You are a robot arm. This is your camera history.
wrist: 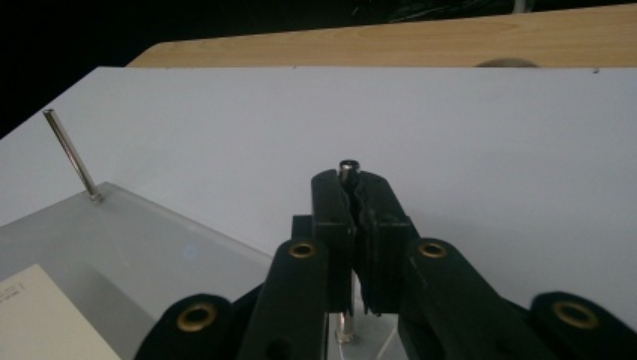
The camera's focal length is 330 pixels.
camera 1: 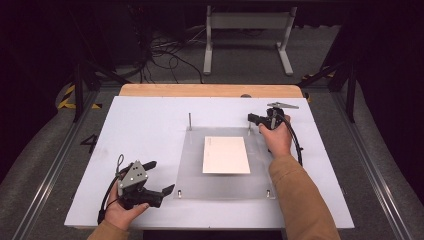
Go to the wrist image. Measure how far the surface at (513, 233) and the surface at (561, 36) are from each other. 0.176 m
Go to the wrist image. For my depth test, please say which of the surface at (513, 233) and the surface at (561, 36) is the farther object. the surface at (561, 36)
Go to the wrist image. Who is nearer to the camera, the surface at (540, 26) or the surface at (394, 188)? the surface at (394, 188)
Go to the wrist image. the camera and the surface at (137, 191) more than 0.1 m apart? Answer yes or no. yes
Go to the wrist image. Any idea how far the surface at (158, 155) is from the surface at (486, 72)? 0.241 m
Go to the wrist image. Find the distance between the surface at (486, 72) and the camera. 0.193 m
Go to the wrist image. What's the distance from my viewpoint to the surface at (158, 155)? 0.261 m
